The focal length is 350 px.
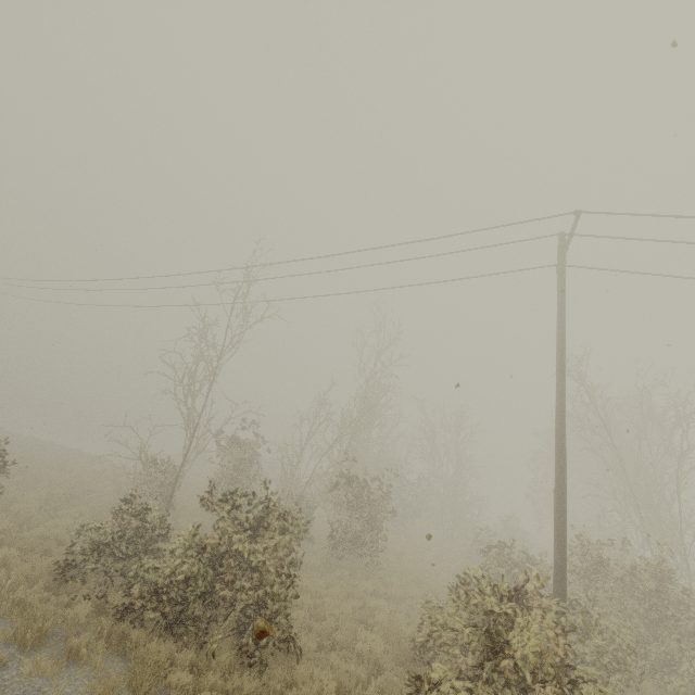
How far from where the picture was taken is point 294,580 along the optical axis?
7.36 m

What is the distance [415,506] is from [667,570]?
1543 centimetres

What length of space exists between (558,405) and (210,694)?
9.56 m

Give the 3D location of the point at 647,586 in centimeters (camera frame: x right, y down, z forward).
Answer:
(849, 677, 982)

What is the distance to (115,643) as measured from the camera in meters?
6.90

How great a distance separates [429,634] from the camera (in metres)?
6.22

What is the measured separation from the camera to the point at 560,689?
15.9ft

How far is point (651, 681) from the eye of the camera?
8.94 metres

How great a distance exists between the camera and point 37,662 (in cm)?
600

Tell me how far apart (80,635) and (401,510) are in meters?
20.7

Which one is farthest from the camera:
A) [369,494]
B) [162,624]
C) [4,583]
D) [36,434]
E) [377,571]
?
[36,434]

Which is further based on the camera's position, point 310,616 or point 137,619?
point 310,616

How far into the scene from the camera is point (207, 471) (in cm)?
3456

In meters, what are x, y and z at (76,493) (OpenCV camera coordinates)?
(-13.36, 7.20, 17.14)

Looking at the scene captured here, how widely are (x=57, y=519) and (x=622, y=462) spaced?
2237 cm

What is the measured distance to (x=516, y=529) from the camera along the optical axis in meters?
26.6

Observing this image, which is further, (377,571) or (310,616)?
(377,571)

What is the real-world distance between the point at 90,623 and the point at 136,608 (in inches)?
79.3

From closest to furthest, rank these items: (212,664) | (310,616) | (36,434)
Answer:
(212,664) < (310,616) < (36,434)

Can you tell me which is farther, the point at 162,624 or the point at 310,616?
the point at 310,616

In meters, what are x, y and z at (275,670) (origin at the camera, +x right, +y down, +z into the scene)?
(-1.43, 6.40, 6.88)

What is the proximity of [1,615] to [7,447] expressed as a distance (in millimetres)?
26452

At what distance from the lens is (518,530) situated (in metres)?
26.6
